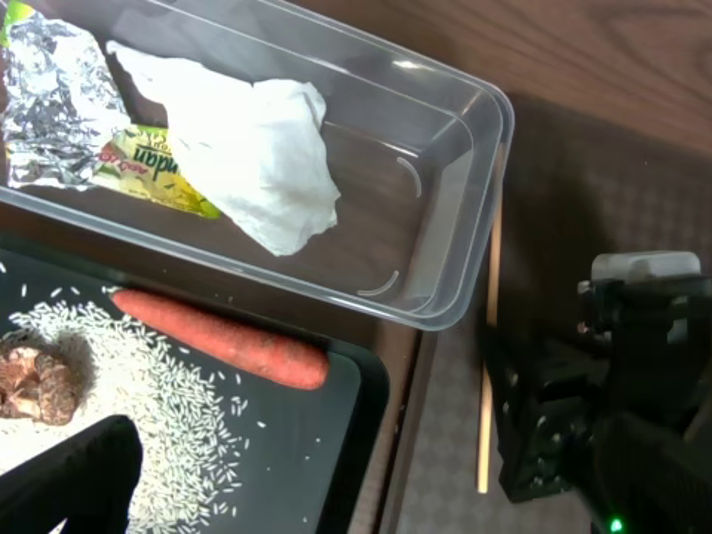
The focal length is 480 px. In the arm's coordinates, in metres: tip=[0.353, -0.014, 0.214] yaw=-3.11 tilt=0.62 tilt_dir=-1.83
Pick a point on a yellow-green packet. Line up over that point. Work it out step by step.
Yellow-green packet: at (137, 171)
Going straight down, the gripper lands at: (302, 366)
Offset right in the image ≈ -0.101 m
Offset up in the image ≈ 0.115 m
Image right, in the arm's axes = (cos(yaw), sin(yaw)) = (cos(-3.11), sin(-3.11)) = (-1.000, -0.032)
Image up, in the arm's axes = (-sin(yaw), cos(yaw)) = (0.032, -1.000)
Move = offset right × image right + offset up × image up = -0.101 × (-1.000, -0.032) + 0.115 × (0.032, -1.000) = (0.105, -0.112) m
Goal = tip + move = (0.353, -0.014) + (0.105, -0.112) = (0.458, -0.126) m
Distance to move = √(0.105² + (-0.112)²) = 0.154 m
Already lined up (within 0.02 m)? 0.154 ≥ 0.02, so no
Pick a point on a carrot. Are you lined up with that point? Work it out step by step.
Carrot: at (269, 355)
Going straight down, the gripper lands at: (302, 366)
Offset right in the image ≈ -0.019 m
Offset up in the image ≈ 0.007 m
Image right, in the arm's axes = (cos(yaw), sin(yaw)) = (cos(-3.11), sin(-3.11)) = (-1.000, -0.032)
Image up, in the arm's axes = (-sin(yaw), cos(yaw)) = (0.032, -1.000)
Move = offset right × image right + offset up × image up = -0.019 × (-1.000, -0.032) + 0.007 × (0.032, -1.000) = (0.019, -0.006) m
Goal = tip + move = (0.353, -0.014) + (0.019, -0.006) = (0.372, -0.020) m
Distance to move = √(0.019² + (-0.006)²) = 0.01992 m
Lined up (within 0.02 m)? 0.01992 < 0.02, so yes
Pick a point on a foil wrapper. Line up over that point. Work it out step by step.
Foil wrapper: at (64, 116)
Going straight down, the gripper lands at: (302, 366)
Offset right in the image ≈ -0.143 m
Offset up in the image ≈ 0.145 m
Image right, in the arm's axes = (cos(yaw), sin(yaw)) = (cos(-3.11), sin(-3.11)) = (-1.000, -0.032)
Image up, in the arm's axes = (-sin(yaw), cos(yaw)) = (0.032, -1.000)
Move = offset right × image right + offset up × image up = -0.143 × (-1.000, -0.032) + 0.145 × (0.032, -1.000) = (0.148, -0.140) m
Goal = tip + move = (0.353, -0.014) + (0.148, -0.140) = (0.501, -0.154) m
Distance to move = √(0.148² + (-0.140)²) = 0.204 m
Already lined up (within 0.02 m)? 0.204 ≥ 0.02, so no
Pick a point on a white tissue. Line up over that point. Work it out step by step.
White tissue: at (245, 143)
Going straight down, the gripper lands at: (302, 366)
Offset right in the image ≈ -0.038 m
Offset up in the image ≈ 0.132 m
Image right, in the arm's axes = (cos(yaw), sin(yaw)) = (cos(-3.11), sin(-3.11)) = (-1.000, -0.032)
Image up, in the arm's axes = (-sin(yaw), cos(yaw)) = (0.032, -1.000)
Move = offset right × image right + offset up × image up = -0.038 × (-1.000, -0.032) + 0.132 × (0.032, -1.000) = (0.042, -0.131) m
Goal = tip + move = (0.353, -0.014) + (0.042, -0.131) = (0.395, -0.145) m
Distance to move = √(0.042² + (-0.131)²) = 0.138 m
Already lined up (within 0.02 m)? 0.138 ≥ 0.02, so no
